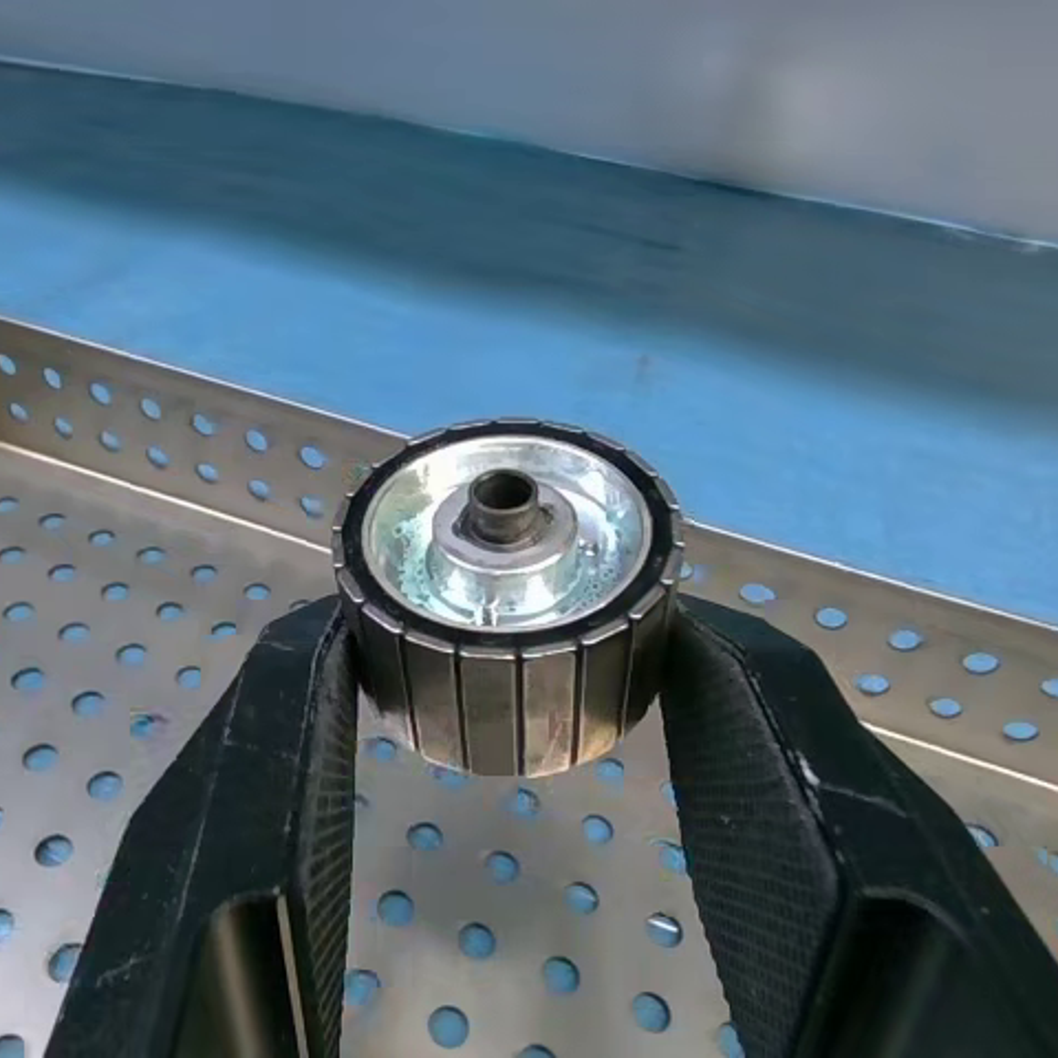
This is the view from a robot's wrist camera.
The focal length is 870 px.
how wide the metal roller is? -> around 32 millimeters
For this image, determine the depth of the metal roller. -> around 88 millimeters
